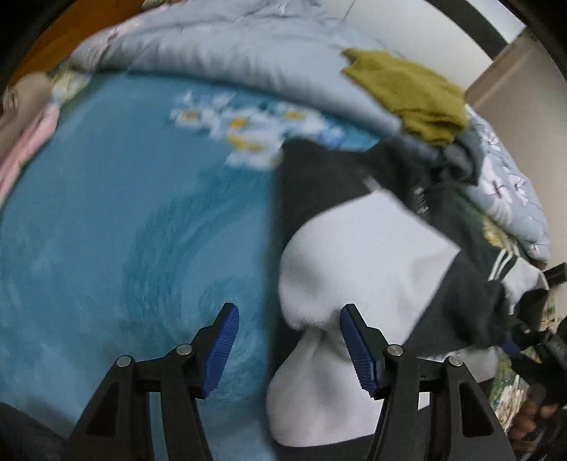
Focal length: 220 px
Prompt: Give me the depth of the point at (459, 226). (in inches)
Response: Measured from the camera, the point at (459, 226) is 9.8 inches away.

Prompt: Give me the depth of the blue bedsheet seen at (106, 212). (in inches)
Response: Measured from the camera, the blue bedsheet seen at (106, 212) is 5.9 inches away.

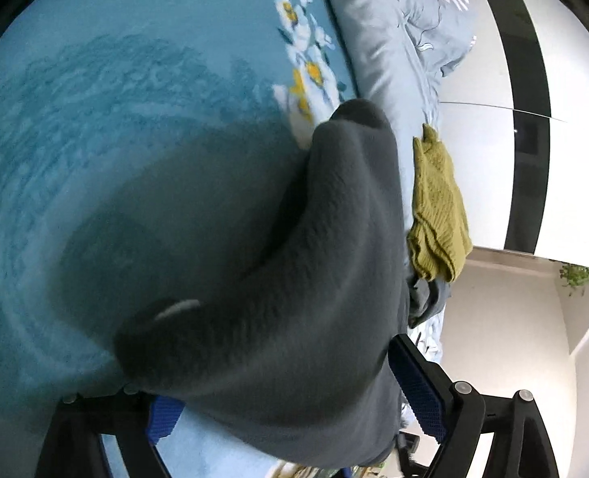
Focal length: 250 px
Prompt: Give me the depth of the dark grey fleece garment seen at (292, 305). (in inches)
Response: Measured from the camera, the dark grey fleece garment seen at (292, 305) is 2.9 inches away.

Prompt: Give me the depth of the olive knitted garment seen at (438, 211). (in inches)
Response: Measured from the camera, the olive knitted garment seen at (438, 211) is 13.0 inches away.

